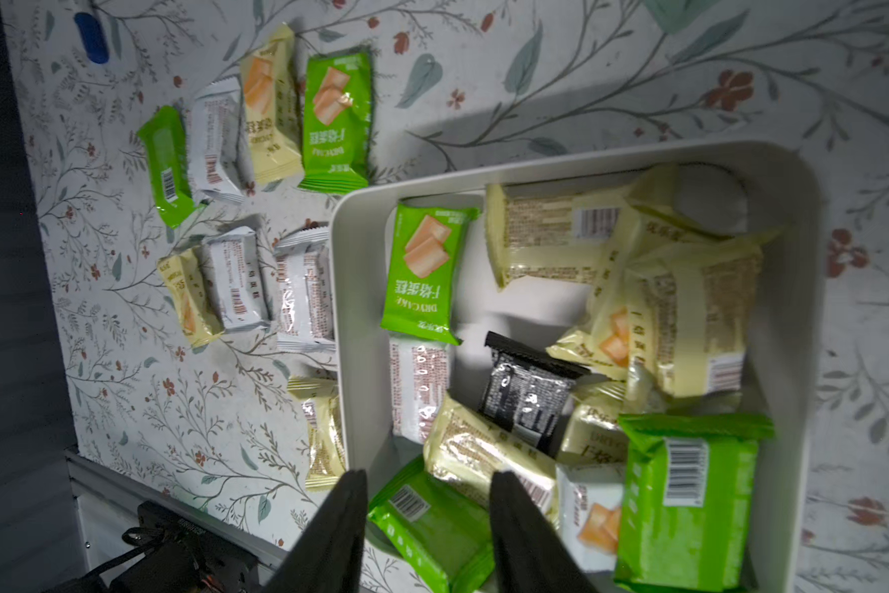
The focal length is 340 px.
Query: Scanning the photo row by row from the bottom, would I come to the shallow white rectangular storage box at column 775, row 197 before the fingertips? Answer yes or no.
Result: No.
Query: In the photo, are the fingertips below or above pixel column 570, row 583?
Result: In the photo, the fingertips are above pixel column 570, row 583.
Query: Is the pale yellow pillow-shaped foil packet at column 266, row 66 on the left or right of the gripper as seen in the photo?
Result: Left, I think.
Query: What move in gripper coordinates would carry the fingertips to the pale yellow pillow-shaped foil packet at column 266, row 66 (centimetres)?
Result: You'd move 11.2 cm left, 11.5 cm up and 20.4 cm forward.
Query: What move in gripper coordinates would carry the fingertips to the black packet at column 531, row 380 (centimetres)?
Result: In the gripper frame, the offset from the fingertips to the black packet at column 531, row 380 is 5.0 cm right, 2.6 cm down and 7.5 cm forward.
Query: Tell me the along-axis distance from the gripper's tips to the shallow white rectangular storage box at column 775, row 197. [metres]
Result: 0.064 m along the approach axis.
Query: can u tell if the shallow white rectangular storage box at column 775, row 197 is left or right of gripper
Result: Looks like right.
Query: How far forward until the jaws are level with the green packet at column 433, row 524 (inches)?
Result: Looks like 1.8 in.
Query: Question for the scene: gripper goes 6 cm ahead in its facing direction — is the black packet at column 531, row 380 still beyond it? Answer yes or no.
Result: Yes.
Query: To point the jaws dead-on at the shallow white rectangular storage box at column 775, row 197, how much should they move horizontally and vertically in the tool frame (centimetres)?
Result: Go 12.5 cm right and 6.2 cm up.
